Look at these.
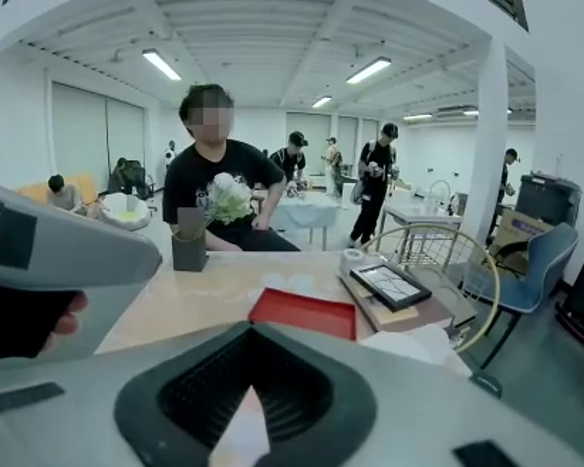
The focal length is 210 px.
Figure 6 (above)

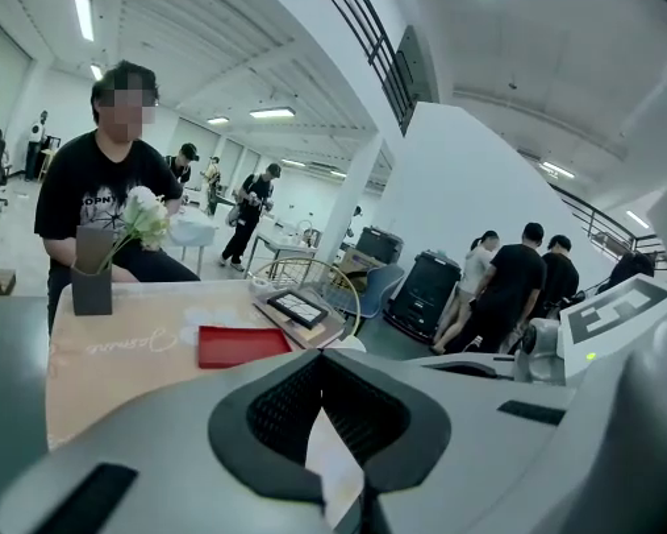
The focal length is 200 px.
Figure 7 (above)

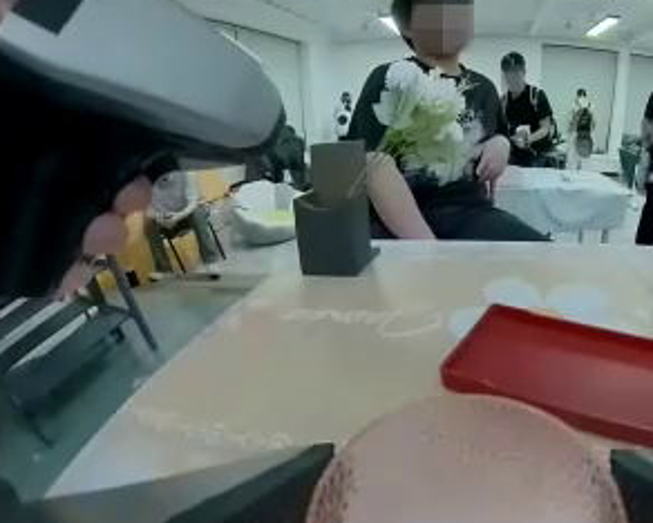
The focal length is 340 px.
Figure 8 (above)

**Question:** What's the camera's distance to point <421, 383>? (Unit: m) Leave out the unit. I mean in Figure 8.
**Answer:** 0.23

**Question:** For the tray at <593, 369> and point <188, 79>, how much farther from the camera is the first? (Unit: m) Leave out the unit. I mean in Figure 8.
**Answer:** 0.10

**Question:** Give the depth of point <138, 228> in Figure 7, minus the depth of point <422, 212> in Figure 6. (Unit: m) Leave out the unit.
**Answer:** -1.55

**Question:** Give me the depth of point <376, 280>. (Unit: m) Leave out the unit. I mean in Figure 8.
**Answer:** 0.41

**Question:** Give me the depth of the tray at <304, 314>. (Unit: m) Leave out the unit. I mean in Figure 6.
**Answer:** 0.42

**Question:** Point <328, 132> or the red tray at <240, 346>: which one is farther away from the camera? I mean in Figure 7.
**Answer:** point <328, 132>

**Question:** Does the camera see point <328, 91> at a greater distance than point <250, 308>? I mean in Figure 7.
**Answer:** Yes

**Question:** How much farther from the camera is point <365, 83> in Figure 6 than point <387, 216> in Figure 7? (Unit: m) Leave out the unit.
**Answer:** 0.81

